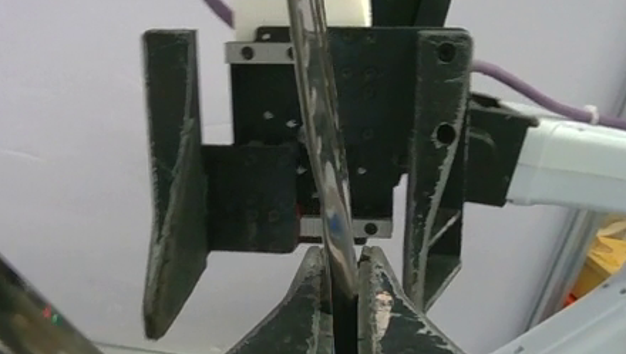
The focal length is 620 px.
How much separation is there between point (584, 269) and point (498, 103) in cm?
49.8

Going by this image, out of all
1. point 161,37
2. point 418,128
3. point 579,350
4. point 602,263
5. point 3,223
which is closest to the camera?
point 418,128

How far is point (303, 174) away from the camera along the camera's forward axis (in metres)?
0.28

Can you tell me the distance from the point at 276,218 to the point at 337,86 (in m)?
0.07

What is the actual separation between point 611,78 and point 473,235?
9.79 inches

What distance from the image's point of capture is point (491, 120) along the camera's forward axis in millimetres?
342

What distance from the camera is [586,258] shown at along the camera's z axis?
770 mm

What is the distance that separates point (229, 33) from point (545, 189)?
393 millimetres

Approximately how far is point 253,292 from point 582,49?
0.48m

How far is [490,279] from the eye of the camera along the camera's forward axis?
0.79 metres

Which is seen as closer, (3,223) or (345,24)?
(345,24)

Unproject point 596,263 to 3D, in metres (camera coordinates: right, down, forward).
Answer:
(0.365, 0.111, 0.762)

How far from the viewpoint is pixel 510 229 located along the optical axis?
0.77 meters

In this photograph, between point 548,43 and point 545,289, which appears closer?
point 548,43

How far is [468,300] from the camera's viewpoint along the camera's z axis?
79.4 centimetres

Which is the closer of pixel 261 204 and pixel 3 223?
pixel 261 204

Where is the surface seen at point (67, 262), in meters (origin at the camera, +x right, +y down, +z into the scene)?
(-0.276, 0.097, 0.714)

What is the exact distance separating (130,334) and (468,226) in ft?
1.42

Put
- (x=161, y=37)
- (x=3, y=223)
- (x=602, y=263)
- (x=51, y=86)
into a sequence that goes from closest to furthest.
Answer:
(x=161, y=37) < (x=51, y=86) < (x=3, y=223) < (x=602, y=263)

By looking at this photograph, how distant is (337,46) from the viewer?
25.3 cm

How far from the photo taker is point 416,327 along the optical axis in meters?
0.09

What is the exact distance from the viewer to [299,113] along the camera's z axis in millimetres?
280

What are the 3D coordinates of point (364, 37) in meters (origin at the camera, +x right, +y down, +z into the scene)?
(0.022, -0.057, 0.251)
